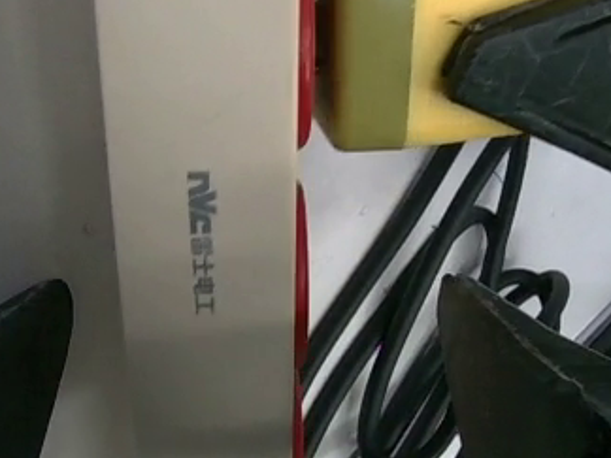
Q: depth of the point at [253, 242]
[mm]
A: 113mm
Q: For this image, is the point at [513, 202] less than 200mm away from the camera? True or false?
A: false
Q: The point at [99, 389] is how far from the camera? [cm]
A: 16.8cm
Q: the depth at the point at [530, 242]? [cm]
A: 33.6cm
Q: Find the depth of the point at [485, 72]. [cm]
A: 12.2cm
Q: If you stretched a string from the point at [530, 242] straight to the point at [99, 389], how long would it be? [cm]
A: 22.6cm
